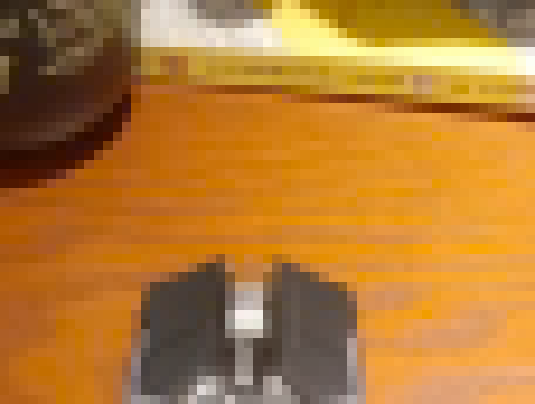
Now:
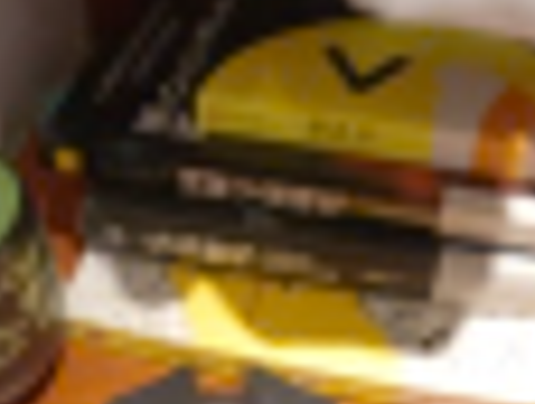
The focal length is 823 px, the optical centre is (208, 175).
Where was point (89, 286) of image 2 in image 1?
[160, 16]
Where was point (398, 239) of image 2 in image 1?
out of view
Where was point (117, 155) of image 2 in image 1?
out of view
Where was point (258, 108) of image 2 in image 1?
out of view
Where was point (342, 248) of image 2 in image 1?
out of view
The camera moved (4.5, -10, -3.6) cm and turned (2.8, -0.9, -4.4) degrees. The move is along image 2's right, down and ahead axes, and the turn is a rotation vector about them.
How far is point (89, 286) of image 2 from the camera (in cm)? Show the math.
In image 1: (160, 16)
Lens distortion: small
Without the rotation = (160, 16) rotated by (-2.8, 0.9, 4.4) degrees = (184, 55)
Parallax in y = 55 - 286 = -231 px
Pixels from centre = 55 - 175 = -120 px
Depth = (focal length * move down - pixels from centre * move ahead) / parallax = (823 * (-10) - (-120) * (-3.6)) / (-231) = (-8230 - 432) / (-231) = -8662 / (-231) = 37.5 cm
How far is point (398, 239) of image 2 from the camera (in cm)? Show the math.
In image 1: out of view, so can't triangulate
Depth by eye ≈ 34.2 cm
